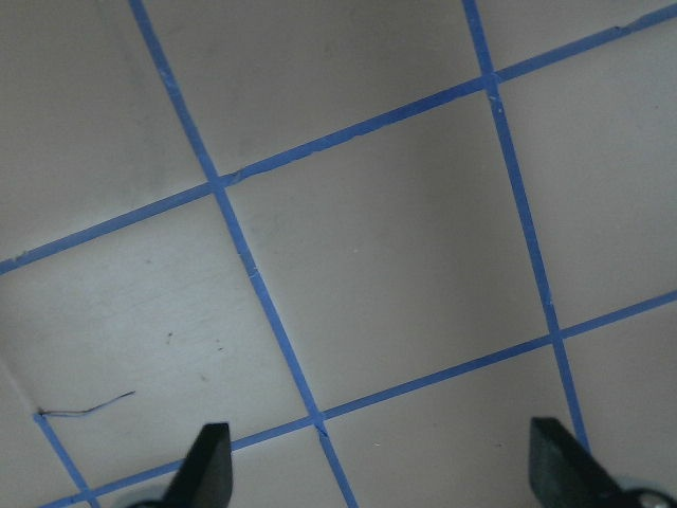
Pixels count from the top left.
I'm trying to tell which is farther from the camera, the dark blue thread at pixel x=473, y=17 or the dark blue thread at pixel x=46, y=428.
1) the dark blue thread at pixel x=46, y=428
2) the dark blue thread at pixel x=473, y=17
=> 1) the dark blue thread at pixel x=46, y=428
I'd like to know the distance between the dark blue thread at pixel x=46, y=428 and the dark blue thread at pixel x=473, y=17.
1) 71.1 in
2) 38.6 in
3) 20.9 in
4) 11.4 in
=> 3) 20.9 in
